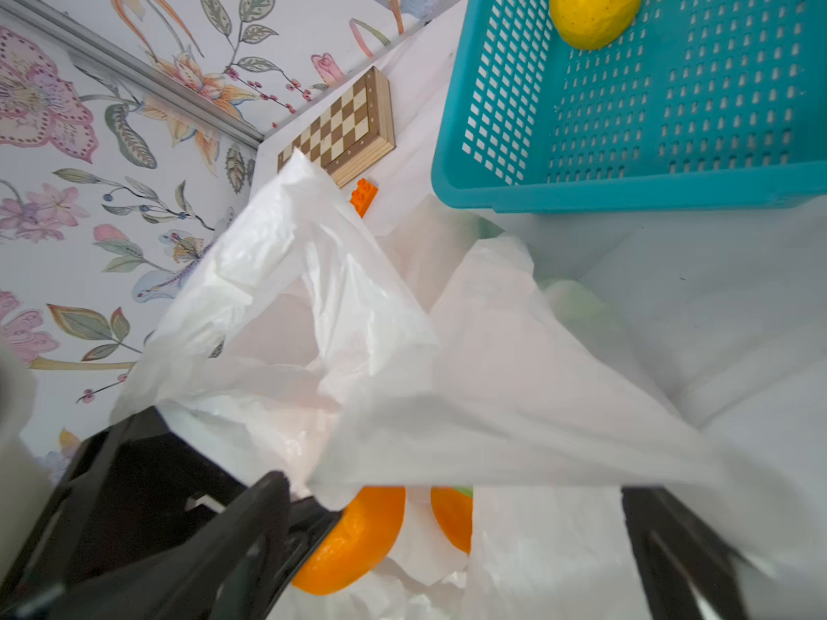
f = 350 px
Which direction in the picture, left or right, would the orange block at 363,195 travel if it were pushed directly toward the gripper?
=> Right.
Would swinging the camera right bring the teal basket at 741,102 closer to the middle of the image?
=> Yes.
